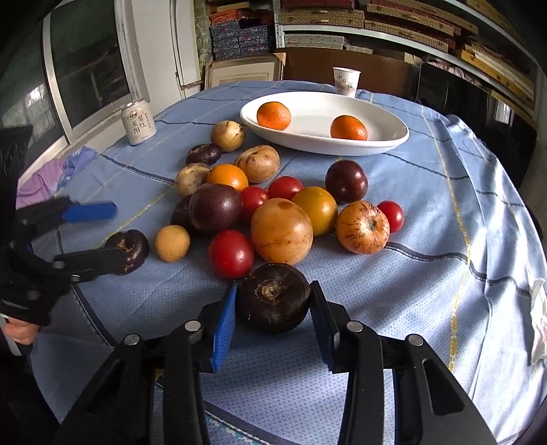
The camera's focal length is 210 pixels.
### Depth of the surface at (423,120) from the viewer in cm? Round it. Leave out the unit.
38

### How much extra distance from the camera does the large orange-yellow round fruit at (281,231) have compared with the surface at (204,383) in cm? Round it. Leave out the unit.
4

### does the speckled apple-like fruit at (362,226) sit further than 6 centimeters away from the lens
yep

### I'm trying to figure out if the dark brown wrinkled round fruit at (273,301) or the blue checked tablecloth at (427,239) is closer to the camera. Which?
dark brown wrinkled round fruit

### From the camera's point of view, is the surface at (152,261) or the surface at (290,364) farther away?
surface at (152,261)

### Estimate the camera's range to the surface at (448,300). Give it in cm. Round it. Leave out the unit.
11

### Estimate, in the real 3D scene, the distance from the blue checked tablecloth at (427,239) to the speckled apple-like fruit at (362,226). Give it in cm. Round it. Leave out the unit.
8

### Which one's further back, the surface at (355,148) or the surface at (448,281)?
surface at (355,148)

